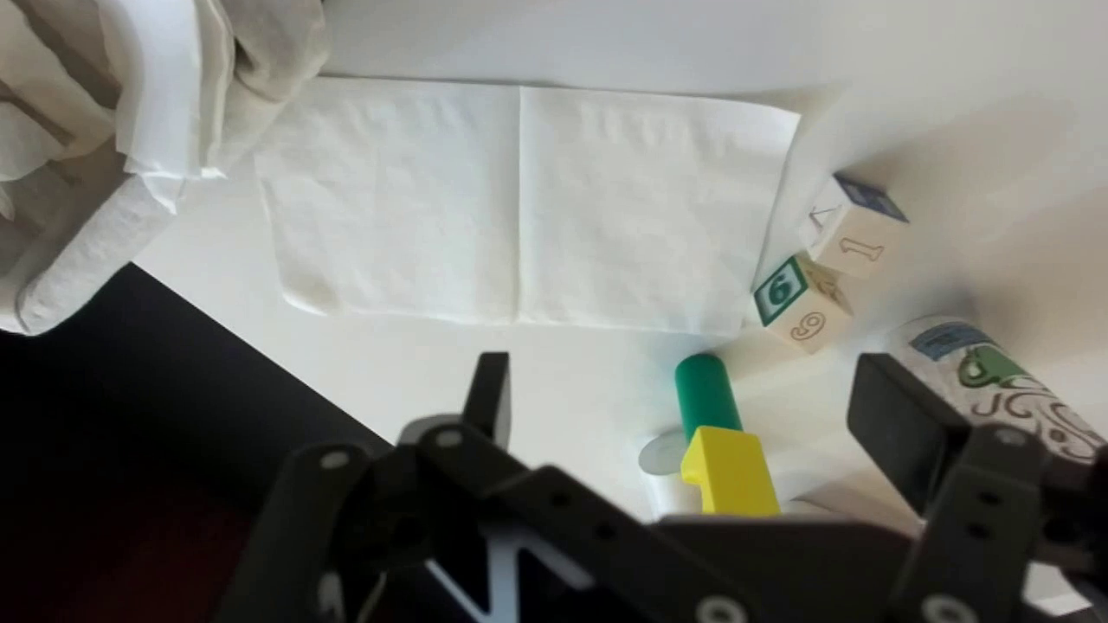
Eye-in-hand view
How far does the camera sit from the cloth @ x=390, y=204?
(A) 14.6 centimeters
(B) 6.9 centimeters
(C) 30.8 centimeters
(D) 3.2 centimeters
(C) 30.8 centimeters
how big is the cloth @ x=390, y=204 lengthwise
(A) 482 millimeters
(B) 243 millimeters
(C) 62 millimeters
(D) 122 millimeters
(B) 243 millimeters
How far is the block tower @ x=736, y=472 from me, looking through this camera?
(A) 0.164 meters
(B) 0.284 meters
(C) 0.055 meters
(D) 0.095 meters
(B) 0.284 meters
